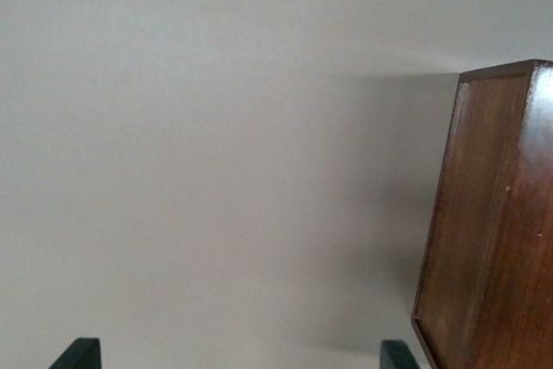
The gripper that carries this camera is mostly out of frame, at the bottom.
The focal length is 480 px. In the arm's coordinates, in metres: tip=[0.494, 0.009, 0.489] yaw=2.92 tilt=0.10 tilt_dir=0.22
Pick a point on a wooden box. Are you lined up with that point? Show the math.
Wooden box: pixel (537, 308)
Going straight down, the gripper lands at: (294, 183)
Error right in the picture ≈ 0.233 m
Error up in the picture ≈ -0.092 m
Picture right, in the arm's axes = (cos(yaw), sin(yaw)) = (cos(2.92), sin(2.92)) = (-0.976, 0.220)
Picture up, in the arm's axes = (-sin(yaw), cos(yaw)) = (-0.220, -0.976)
Move = error right × picture right + error up × picture up = 0.233 × (-0.976, 0.220) + (-0.092) × (-0.220, -0.976) = (-0.207, 0.141) m
New position = tip + move = (0.494, 0.009) + (-0.207, 0.141) = (0.287, 0.150) m
Distance to move = √((-0.207)² + 0.141²) = 0.250 m
Lined up (within 0.02 m)? 0.250 ≥ 0.02, so no
